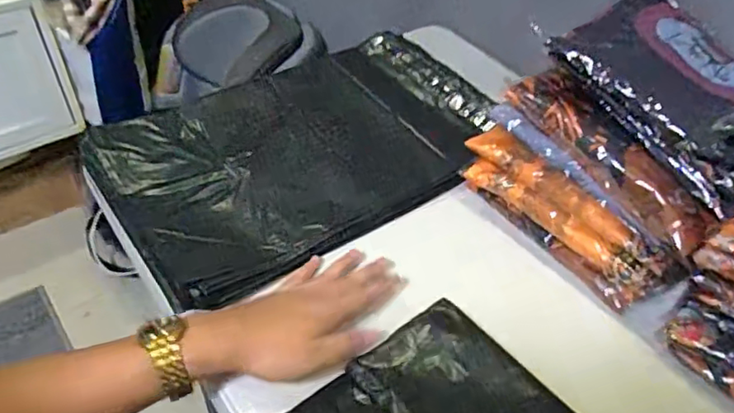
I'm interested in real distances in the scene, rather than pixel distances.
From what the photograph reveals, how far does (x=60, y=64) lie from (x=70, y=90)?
0.069 metres

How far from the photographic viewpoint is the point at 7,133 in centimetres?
133.1

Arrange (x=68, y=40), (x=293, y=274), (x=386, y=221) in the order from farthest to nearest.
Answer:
(x=68, y=40) → (x=386, y=221) → (x=293, y=274)

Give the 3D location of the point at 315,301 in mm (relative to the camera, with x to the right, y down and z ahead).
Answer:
(-47, 85, 533)

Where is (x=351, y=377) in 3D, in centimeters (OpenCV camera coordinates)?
(-1.3, 14.8, 51.0)

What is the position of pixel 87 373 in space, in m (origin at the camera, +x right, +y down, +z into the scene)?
(-0.206, 0.123, 0.434)

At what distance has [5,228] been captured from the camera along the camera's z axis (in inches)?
63.82

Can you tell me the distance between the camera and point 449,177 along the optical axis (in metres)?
0.716

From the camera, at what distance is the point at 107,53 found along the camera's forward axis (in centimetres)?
134.3

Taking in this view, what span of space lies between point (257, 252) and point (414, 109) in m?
0.321

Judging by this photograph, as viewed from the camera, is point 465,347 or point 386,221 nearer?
point 465,347

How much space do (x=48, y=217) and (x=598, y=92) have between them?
152.4 cm

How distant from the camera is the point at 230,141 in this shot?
0.723 m

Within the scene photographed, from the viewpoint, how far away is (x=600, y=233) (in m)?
0.578

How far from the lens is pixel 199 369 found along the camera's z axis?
18.17 inches

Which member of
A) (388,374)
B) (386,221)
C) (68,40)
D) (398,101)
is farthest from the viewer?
(68,40)

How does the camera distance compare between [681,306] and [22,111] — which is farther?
[22,111]

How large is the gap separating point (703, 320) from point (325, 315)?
0.341 m

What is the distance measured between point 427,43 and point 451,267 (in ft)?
1.630

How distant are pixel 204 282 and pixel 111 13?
94.3cm

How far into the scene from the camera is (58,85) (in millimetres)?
1332

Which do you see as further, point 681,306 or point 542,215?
point 542,215

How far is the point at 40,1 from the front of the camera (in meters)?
1.232
